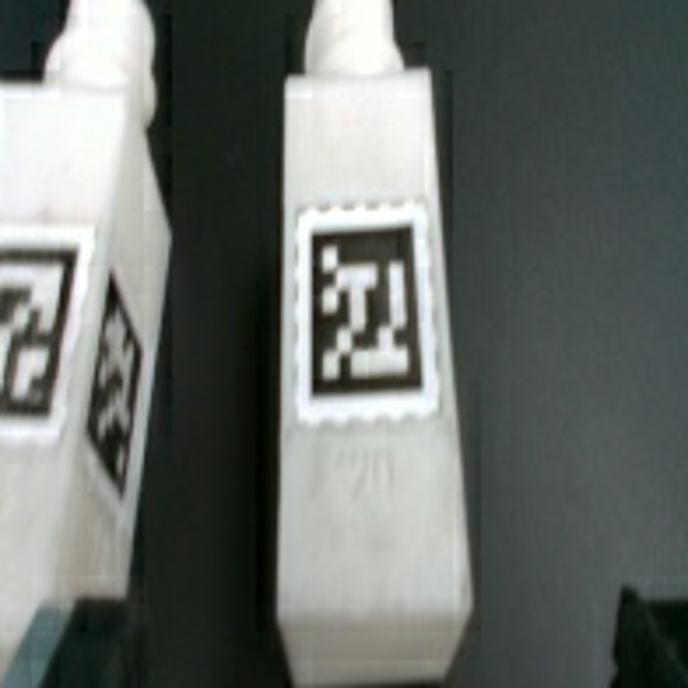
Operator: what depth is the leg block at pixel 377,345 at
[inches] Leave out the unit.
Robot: 3.8
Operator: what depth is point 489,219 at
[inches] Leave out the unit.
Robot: 5.5
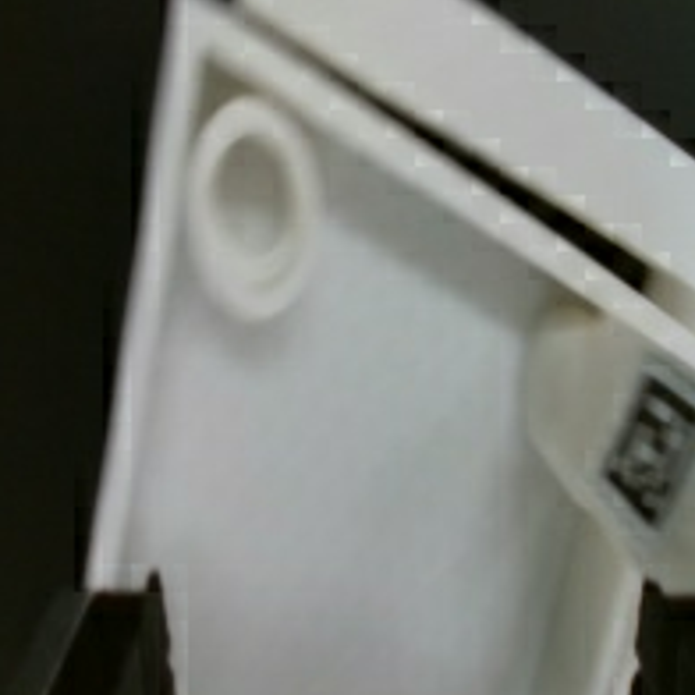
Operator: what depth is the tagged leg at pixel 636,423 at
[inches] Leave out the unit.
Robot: 5.7
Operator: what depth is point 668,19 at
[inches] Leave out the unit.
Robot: 7.5
